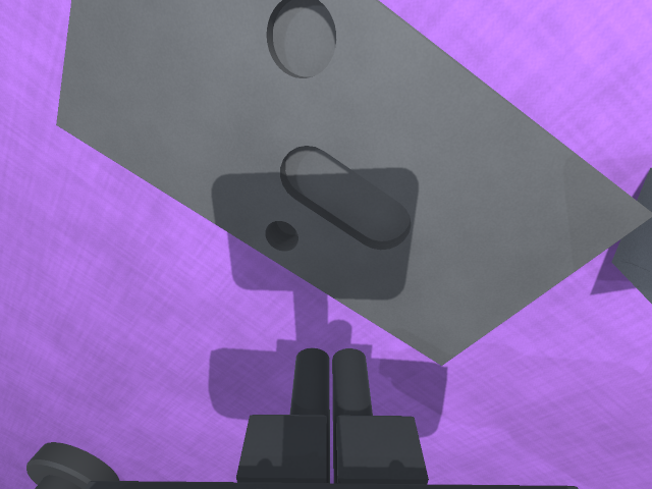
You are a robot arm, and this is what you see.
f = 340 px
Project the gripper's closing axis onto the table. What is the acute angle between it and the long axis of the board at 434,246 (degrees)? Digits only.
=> 32
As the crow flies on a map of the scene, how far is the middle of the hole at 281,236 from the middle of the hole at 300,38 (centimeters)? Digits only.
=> 7.2
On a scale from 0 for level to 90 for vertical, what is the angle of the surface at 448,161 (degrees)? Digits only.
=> 0
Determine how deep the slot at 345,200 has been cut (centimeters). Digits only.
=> 0.7
